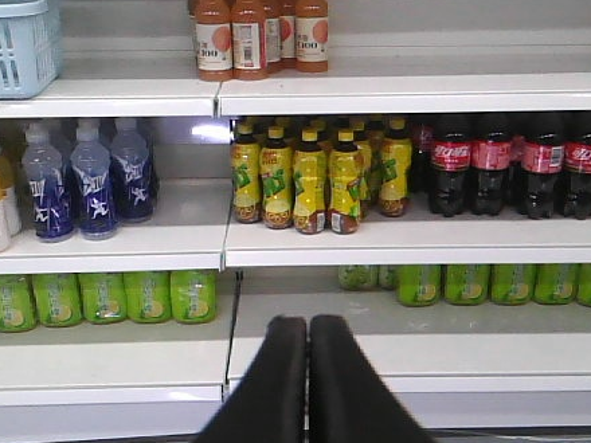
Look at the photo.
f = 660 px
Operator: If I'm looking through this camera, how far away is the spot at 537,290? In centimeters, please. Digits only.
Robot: 151.2
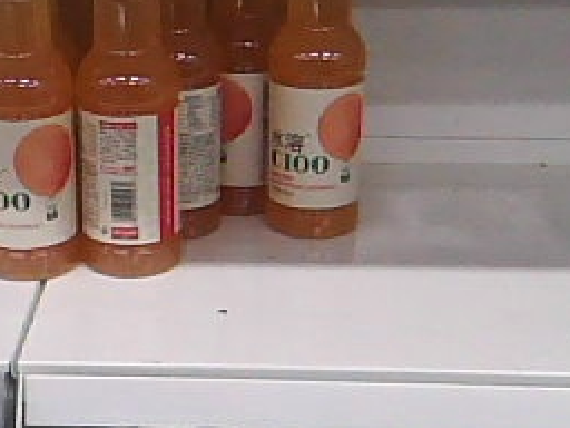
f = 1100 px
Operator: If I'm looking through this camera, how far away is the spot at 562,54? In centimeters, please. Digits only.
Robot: 87.1
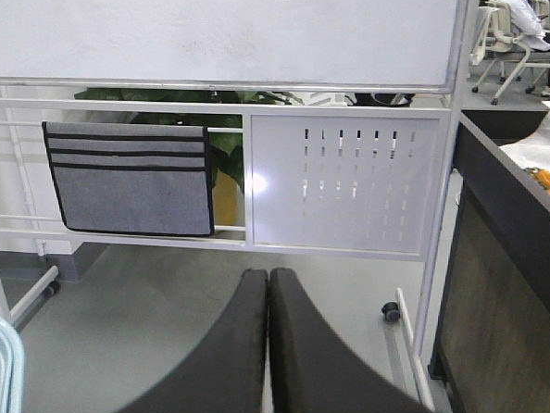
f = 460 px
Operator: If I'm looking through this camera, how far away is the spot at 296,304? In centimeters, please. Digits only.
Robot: 9.7
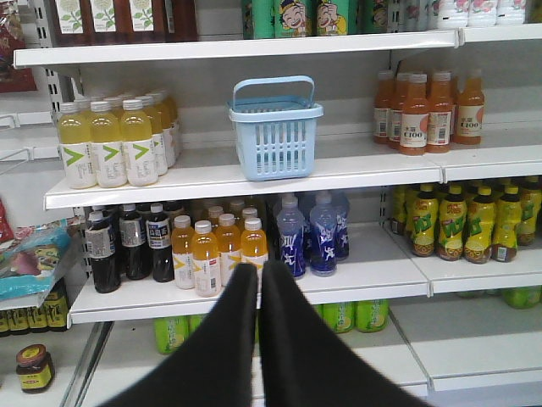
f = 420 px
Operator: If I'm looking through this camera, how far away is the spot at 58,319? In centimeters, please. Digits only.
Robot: 132.0
